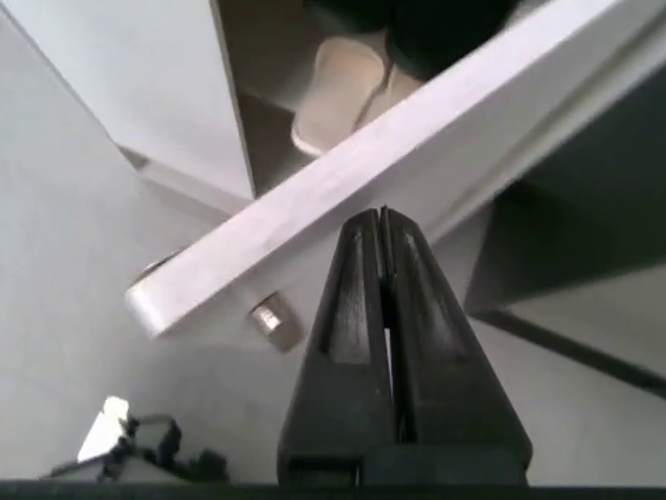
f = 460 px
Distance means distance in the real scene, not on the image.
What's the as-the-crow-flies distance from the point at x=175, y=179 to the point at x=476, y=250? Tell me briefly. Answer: Approximately 63.9 cm.
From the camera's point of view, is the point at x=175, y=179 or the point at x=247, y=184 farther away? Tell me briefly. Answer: The point at x=175, y=179 is more distant.
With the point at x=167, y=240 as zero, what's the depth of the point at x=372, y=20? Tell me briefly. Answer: My estimate is -52.2 cm.
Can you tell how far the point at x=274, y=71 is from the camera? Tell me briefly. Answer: 58.2 cm.
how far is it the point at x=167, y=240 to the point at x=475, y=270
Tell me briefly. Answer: Around 62.8 cm, point to point.
